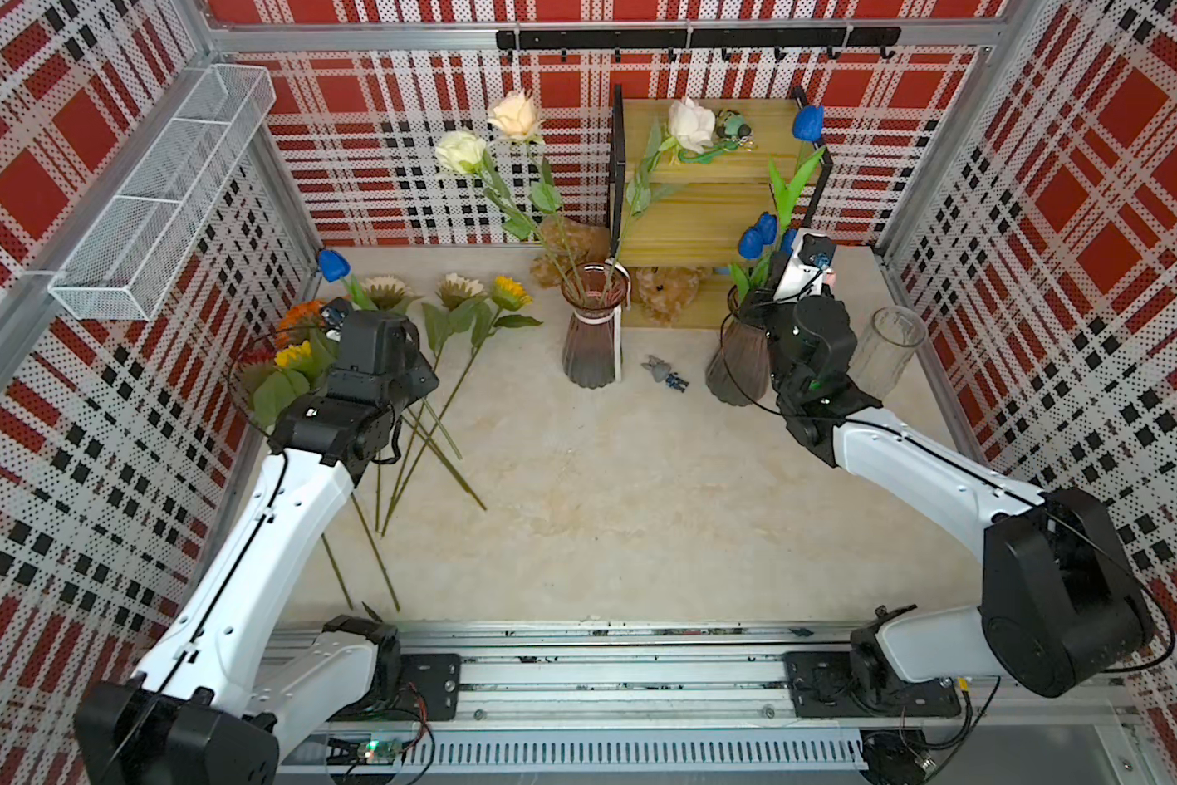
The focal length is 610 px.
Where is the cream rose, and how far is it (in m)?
(516, 113), 0.778 m
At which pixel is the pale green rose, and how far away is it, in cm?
(463, 150), 80.2 cm
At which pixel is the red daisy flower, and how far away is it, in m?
(252, 366), 1.008 m
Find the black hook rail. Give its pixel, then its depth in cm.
(779, 39), 91.1 cm
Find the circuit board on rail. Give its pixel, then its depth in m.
(342, 750), 0.733 m
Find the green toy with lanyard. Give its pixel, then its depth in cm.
(732, 132), 89.4 cm
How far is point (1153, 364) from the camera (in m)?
0.71
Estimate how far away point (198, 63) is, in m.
0.91
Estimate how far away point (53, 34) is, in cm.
66.6
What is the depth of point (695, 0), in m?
0.90
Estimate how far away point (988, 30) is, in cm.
92.0
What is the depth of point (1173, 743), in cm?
69.1
